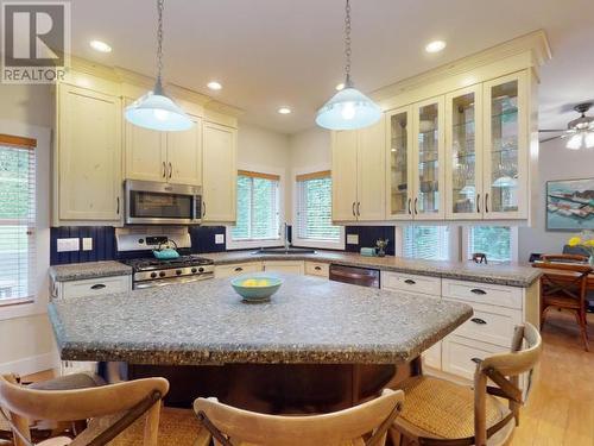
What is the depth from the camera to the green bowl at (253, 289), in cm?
151.2
